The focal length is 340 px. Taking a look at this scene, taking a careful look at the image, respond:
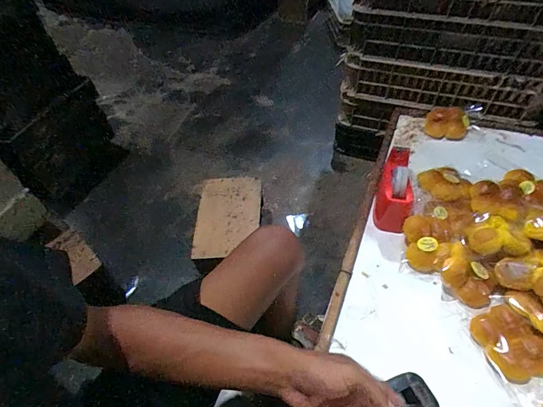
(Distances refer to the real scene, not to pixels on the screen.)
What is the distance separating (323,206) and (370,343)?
22.35 inches

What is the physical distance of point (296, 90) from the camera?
3.705 ft

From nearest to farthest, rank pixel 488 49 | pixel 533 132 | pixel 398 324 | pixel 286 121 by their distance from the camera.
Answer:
pixel 398 324
pixel 488 49
pixel 533 132
pixel 286 121

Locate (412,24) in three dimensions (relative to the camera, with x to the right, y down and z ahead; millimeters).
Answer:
(367, -466, 880)

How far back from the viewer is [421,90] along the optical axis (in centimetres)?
101.8

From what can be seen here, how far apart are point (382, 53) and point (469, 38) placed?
0.216 m

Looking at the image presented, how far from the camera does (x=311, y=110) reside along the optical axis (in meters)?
1.195

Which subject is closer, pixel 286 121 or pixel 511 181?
pixel 511 181

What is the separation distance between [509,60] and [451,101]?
6.58 inches

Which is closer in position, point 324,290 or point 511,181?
point 324,290

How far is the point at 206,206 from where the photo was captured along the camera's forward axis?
3.243ft

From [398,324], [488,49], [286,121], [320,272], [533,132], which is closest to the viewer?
[398,324]

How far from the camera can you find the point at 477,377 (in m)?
0.578

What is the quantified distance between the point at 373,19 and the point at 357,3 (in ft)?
0.195

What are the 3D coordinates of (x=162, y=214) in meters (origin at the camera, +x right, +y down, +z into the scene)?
(-0.314, 0.033, 0.977)

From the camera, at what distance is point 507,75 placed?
2.962 ft

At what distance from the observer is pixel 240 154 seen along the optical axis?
1332 mm

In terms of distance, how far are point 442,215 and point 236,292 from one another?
1.690 ft

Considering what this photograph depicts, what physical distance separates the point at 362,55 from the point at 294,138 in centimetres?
39.7

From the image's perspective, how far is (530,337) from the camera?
591mm

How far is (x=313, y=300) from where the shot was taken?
69.6cm

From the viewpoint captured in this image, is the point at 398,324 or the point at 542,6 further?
the point at 542,6

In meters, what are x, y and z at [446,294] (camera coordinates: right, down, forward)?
(0.345, 0.179, 0.669)
